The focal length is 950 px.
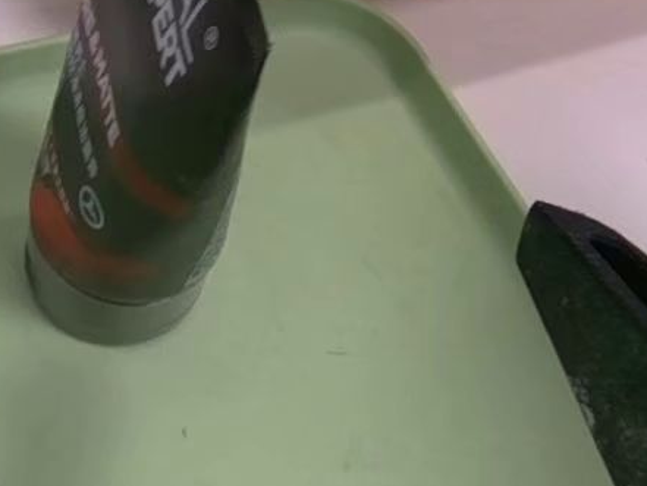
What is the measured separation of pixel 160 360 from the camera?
244 millimetres

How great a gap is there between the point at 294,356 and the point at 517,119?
0.124 meters

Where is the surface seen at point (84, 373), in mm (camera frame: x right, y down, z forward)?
(-61, 33, 235)

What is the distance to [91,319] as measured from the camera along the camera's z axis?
227mm

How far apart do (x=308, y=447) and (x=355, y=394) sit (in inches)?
0.82

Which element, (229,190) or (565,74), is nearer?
(229,190)

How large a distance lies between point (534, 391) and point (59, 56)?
0.166m

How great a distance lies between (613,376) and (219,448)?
142 millimetres

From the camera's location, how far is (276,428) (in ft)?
0.802

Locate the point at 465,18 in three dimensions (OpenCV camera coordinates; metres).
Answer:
(0.047, -0.078, 0.352)

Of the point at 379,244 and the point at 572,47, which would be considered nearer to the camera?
the point at 379,244

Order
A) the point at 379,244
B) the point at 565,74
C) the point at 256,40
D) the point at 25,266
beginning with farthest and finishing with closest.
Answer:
the point at 565,74, the point at 379,244, the point at 25,266, the point at 256,40

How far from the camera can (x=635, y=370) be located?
108mm

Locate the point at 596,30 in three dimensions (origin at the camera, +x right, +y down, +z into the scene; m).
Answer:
(0.093, -0.075, 0.367)

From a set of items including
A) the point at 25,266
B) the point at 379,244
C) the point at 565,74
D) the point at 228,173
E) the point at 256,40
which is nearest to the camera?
the point at 256,40

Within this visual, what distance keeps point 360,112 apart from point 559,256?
0.626ft

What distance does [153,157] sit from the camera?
16.4 cm

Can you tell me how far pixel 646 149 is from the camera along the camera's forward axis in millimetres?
342

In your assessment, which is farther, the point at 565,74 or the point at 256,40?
the point at 565,74

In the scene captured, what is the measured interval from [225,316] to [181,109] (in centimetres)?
11.3

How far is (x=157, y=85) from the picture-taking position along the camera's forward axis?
15.7 cm

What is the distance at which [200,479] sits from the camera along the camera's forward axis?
0.757ft

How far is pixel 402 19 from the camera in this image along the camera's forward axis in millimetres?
342
